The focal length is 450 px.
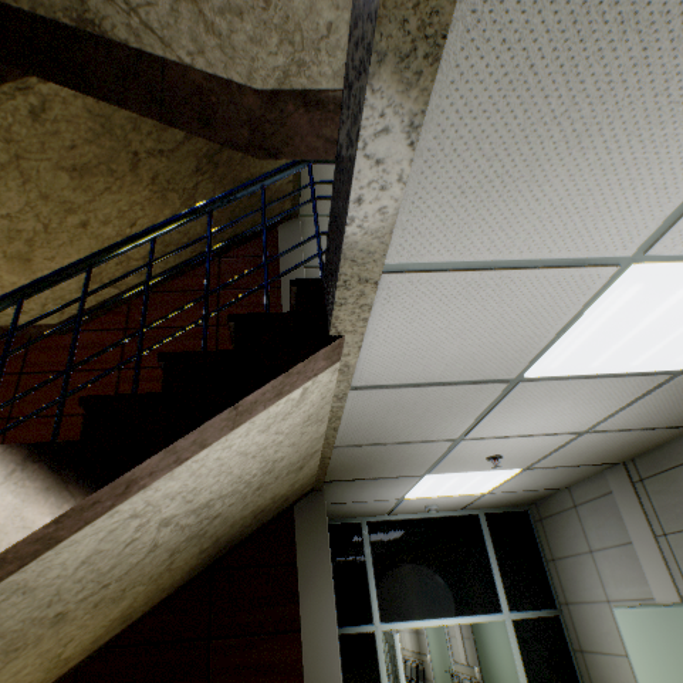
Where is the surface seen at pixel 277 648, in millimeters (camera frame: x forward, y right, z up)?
(3476, -519, -2452)

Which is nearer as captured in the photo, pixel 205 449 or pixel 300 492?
pixel 205 449

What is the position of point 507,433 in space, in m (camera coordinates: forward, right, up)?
(3.52, 1.24, -0.71)

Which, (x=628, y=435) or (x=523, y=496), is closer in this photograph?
(x=628, y=435)

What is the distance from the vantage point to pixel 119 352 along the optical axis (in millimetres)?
4700

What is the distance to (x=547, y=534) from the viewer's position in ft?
19.5

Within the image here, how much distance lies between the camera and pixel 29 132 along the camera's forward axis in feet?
10.6

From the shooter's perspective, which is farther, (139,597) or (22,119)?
(22,119)

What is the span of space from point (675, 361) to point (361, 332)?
6.41 feet

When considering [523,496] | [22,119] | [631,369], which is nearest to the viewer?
[631,369]

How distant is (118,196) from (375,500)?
4.13m

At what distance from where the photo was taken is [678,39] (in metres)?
1.14

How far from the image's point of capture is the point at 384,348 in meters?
2.21

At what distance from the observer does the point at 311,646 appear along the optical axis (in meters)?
3.49

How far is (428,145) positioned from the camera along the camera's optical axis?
1287mm

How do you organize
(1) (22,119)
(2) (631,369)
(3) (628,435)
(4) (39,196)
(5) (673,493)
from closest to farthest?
(2) (631,369), (1) (22,119), (4) (39,196), (3) (628,435), (5) (673,493)

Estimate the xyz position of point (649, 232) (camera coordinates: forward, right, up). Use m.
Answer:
(1.72, 1.08, 0.38)

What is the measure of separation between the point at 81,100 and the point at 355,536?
5451 mm

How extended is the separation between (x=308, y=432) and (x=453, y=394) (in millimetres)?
896

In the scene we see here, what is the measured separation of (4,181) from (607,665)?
7301 mm

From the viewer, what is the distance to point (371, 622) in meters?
5.35

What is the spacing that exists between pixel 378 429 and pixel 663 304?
1.73 metres

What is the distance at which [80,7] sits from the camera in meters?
1.33
